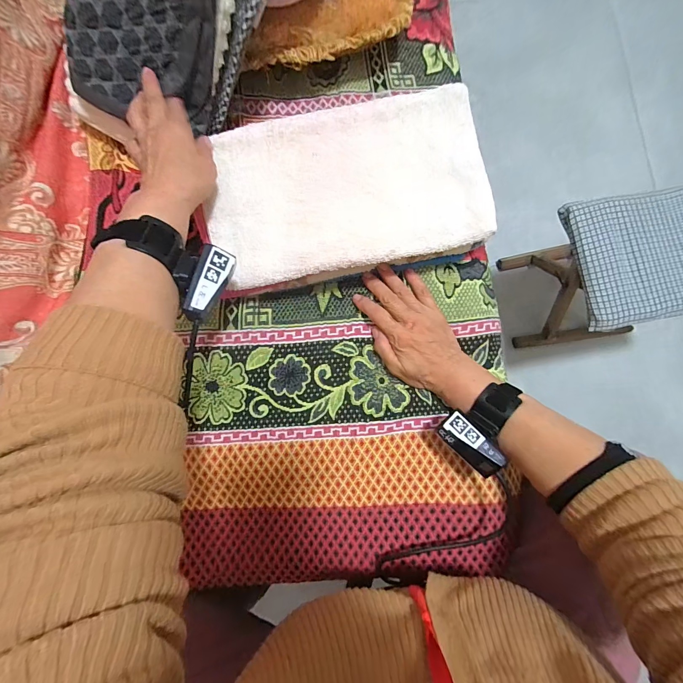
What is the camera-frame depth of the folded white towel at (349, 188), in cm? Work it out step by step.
Edge pixels: (204, 220), (483, 162)
True size across the view ≈ 31.5 cm
Size in pixels = √((483 − 204)² + (220 − 162)²) = 285 px
Focal length ≈ 320 px
Depth = focal length × true size ÷ size in pixels = 320 × 31.5 ÷ 285 = 35.4 cm
